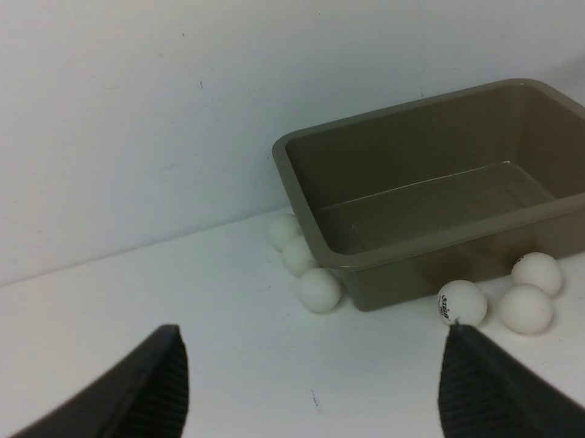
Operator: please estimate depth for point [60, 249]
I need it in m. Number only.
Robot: 0.624
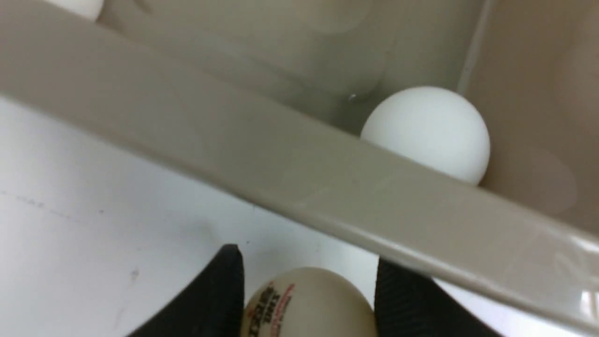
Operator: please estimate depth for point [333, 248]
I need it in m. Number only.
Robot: 0.144
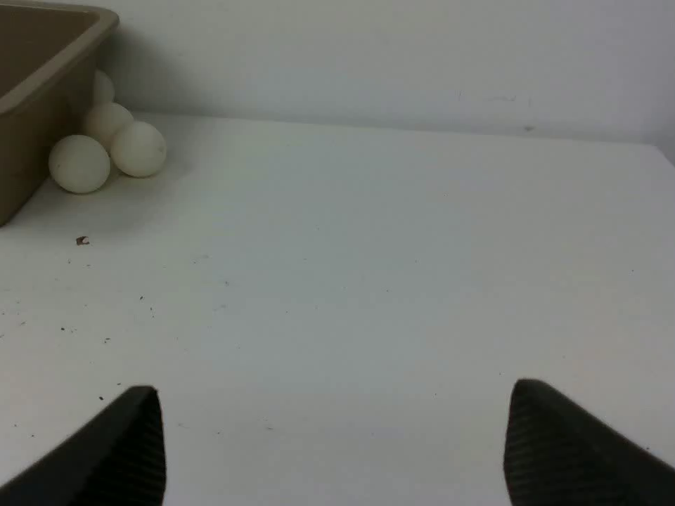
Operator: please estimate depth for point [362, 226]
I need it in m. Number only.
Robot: 0.457
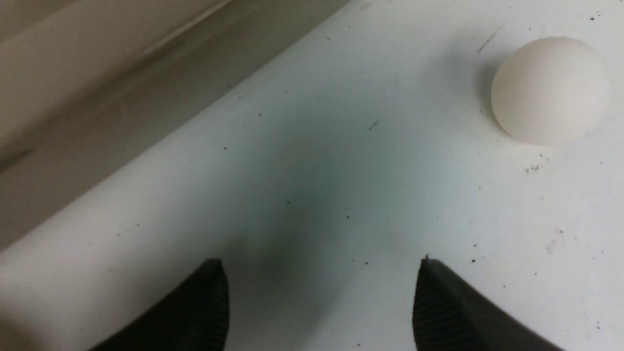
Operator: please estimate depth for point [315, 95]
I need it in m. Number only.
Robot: 0.189
